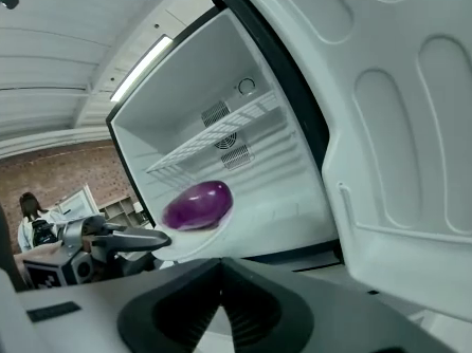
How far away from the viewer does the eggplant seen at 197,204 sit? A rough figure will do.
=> 18 cm
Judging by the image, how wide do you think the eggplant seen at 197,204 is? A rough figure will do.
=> 5 cm
